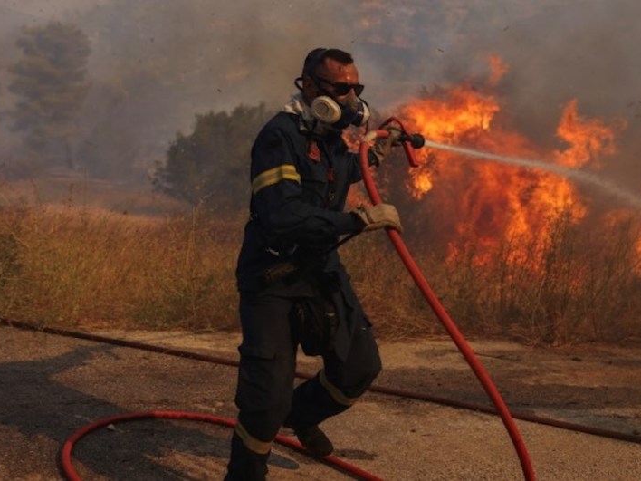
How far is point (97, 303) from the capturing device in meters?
7.51

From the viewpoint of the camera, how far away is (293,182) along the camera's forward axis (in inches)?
124

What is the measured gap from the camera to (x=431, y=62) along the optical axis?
7790cm

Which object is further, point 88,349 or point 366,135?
point 88,349

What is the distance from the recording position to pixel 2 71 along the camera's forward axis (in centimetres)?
5880

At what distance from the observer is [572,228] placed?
8.49 meters

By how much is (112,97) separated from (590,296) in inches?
2612

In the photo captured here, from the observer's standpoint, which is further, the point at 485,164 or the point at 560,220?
the point at 485,164

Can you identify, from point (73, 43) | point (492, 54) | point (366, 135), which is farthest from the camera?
point (73, 43)

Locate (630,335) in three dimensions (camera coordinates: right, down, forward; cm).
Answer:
(337, 103, 805)

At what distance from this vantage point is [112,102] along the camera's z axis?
6888 cm

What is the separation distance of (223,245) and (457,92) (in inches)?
366

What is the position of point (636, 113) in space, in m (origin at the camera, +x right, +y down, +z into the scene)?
(7.66, -3.07, 17.94)

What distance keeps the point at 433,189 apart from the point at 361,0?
63.8 meters

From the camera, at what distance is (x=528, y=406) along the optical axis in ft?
17.4

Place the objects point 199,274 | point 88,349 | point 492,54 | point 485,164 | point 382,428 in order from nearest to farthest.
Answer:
point 382,428 < point 88,349 < point 199,274 < point 485,164 < point 492,54

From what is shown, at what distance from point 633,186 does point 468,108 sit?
4.03 meters

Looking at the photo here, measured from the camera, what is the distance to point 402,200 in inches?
727

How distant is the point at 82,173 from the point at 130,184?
12.2ft

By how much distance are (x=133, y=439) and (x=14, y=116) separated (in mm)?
54364

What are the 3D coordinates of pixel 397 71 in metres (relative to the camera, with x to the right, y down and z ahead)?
(7.85, -17.36, 77.14)

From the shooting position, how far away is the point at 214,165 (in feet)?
111

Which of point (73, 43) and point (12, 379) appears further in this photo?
point (73, 43)
